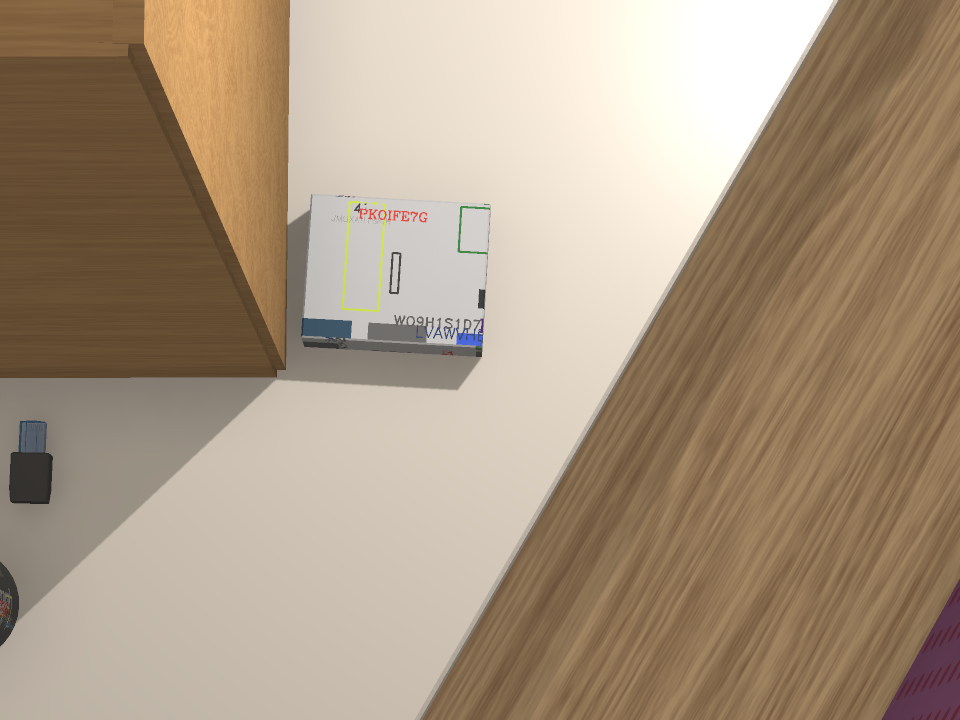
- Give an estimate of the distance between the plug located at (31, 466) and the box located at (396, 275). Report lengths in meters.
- approx. 0.19 m
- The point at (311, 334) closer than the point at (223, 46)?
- no
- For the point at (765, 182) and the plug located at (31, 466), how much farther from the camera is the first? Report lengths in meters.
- approx. 0.80 m
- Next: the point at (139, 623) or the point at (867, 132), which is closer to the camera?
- the point at (139, 623)
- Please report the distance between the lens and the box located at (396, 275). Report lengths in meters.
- approx. 1.33 m
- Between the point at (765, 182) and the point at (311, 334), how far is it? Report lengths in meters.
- approx. 0.86 m
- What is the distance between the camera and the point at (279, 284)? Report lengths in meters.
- approx. 1.31 m
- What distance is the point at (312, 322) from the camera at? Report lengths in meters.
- approx. 1.33 m
